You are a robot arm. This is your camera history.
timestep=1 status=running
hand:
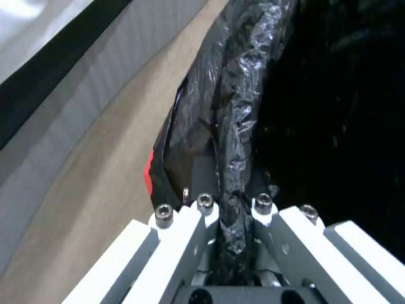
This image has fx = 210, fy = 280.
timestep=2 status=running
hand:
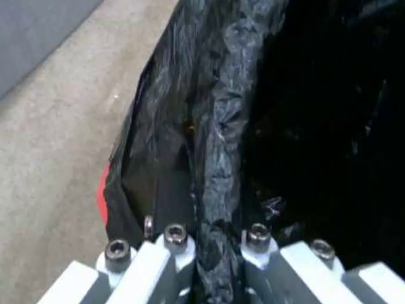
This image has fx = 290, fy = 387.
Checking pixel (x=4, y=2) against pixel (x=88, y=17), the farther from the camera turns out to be pixel (x=88, y=17).
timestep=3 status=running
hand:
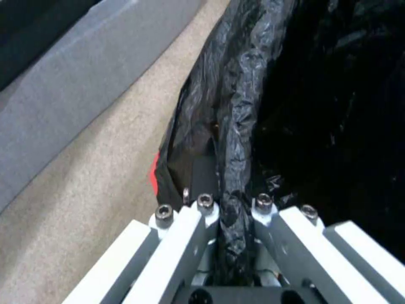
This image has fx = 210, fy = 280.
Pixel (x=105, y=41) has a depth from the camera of 48 cm.
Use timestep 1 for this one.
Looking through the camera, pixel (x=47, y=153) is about 45 cm away.
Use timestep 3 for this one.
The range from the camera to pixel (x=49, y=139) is 46 cm.
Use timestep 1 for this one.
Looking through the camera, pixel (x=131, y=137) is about 58 cm away.
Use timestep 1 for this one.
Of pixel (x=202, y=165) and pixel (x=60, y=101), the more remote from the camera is pixel (x=60, y=101).
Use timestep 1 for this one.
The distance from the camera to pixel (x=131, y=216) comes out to 49 cm.
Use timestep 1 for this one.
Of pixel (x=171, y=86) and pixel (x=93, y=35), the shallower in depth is pixel (x=93, y=35).
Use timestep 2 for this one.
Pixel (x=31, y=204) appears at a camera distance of 44 cm.
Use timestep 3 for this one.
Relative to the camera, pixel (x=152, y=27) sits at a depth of 58 cm.
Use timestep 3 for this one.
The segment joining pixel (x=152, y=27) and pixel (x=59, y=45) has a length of 26 cm.
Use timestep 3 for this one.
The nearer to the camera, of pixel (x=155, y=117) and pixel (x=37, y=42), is pixel (x=37, y=42).
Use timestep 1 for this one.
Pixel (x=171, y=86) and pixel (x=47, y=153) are 37 cm apart.
